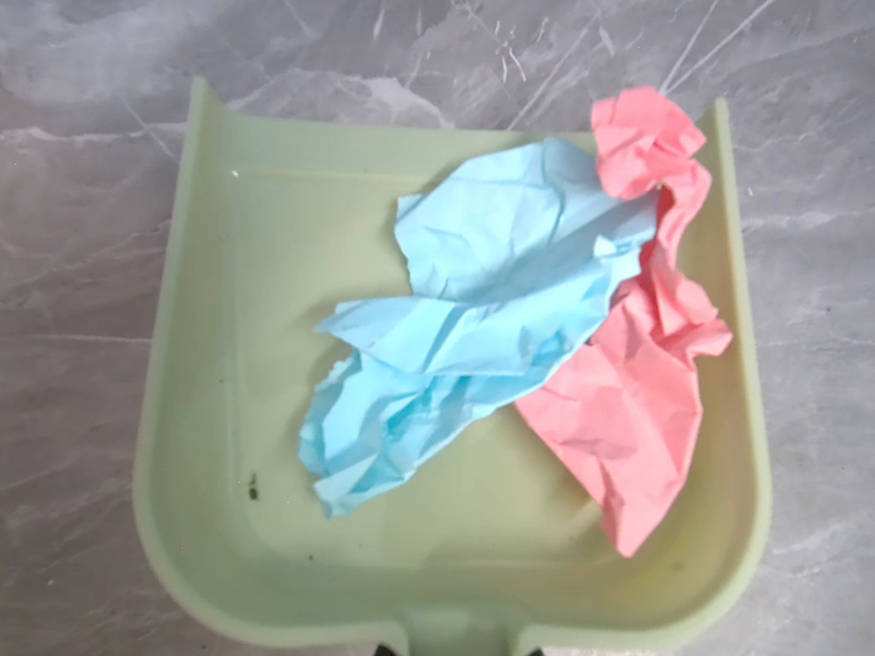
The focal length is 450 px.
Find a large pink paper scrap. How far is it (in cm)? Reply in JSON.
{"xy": [614, 411], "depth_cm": 10.3}
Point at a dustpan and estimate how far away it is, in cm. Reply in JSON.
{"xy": [494, 503], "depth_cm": 10.7}
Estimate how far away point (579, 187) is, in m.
0.115
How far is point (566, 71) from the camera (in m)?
0.166
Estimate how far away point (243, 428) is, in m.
0.107
